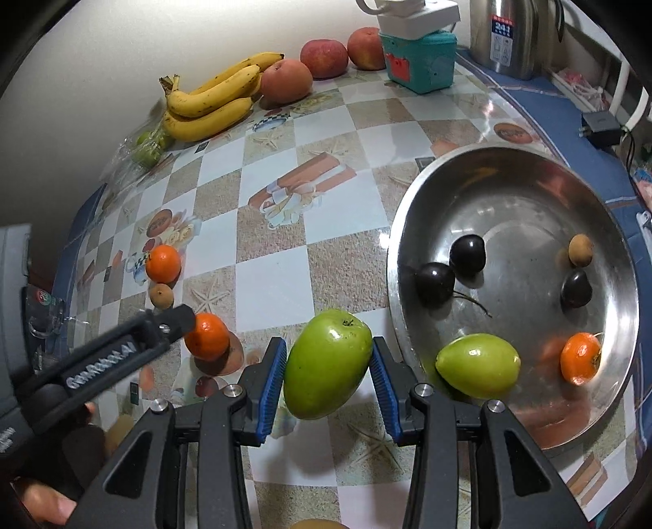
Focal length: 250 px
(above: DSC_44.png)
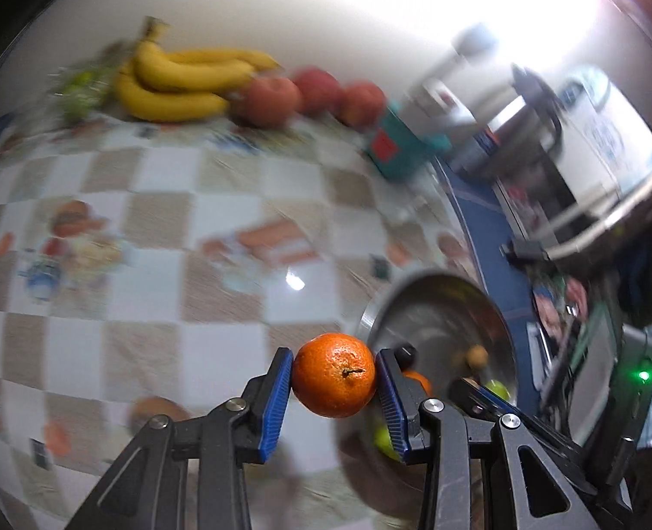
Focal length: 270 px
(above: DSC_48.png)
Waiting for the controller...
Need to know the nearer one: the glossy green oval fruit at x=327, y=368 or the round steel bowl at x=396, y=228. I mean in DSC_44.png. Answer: The glossy green oval fruit
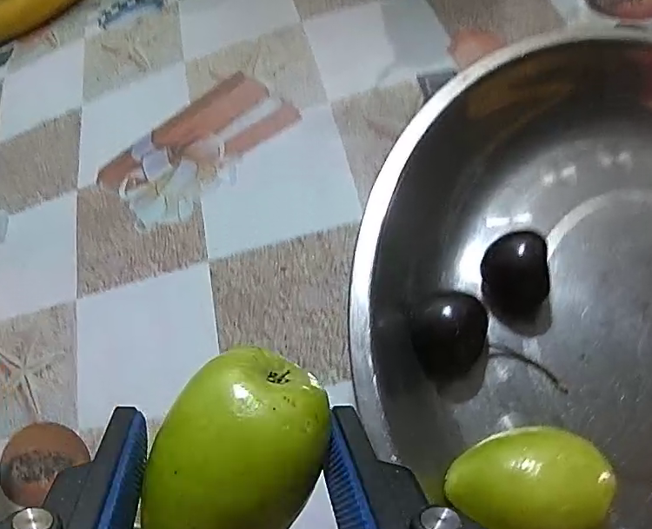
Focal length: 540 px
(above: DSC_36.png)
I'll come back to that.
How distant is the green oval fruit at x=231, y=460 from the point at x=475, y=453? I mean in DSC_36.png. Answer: 82 mm
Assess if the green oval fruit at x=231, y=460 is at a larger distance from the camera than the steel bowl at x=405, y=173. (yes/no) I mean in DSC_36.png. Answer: No
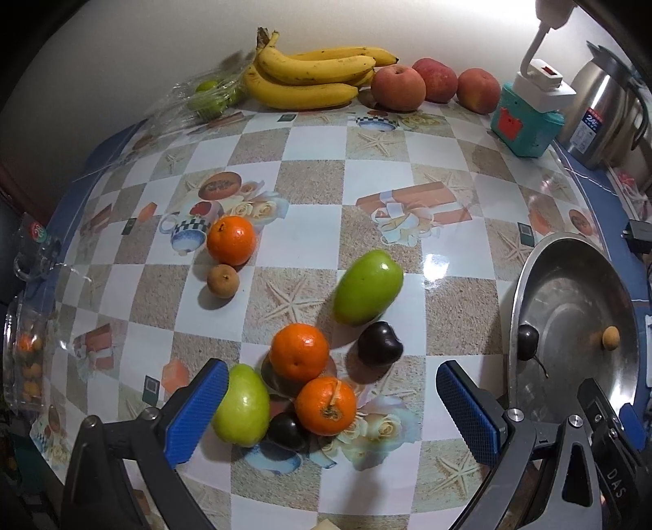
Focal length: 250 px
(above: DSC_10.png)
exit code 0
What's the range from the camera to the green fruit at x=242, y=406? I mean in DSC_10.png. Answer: 126 mm
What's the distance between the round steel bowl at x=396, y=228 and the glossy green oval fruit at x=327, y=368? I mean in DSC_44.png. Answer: 94 mm
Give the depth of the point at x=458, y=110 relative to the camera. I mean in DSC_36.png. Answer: 190 mm
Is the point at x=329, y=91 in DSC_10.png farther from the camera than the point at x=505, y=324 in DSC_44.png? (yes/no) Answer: Yes
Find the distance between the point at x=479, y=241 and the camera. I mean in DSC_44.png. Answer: 141 mm
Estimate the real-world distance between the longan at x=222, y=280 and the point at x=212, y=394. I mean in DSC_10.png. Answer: 100 mm
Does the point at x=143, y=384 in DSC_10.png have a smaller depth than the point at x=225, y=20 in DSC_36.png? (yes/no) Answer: Yes
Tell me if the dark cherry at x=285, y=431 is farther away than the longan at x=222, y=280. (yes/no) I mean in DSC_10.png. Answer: No
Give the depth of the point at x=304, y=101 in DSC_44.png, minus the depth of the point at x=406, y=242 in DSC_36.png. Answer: 94 mm
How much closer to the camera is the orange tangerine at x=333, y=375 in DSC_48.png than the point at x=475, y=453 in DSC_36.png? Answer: 47 mm
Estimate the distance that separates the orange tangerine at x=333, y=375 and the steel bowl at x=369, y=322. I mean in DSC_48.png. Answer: 104 mm
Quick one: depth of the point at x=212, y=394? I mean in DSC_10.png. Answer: 89 mm
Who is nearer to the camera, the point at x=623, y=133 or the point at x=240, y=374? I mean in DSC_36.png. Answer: The point at x=240, y=374
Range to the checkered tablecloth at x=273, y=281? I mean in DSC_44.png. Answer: 194 mm
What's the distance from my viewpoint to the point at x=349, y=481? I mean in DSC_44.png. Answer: 128 mm
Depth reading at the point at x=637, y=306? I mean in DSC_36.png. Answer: 178 mm
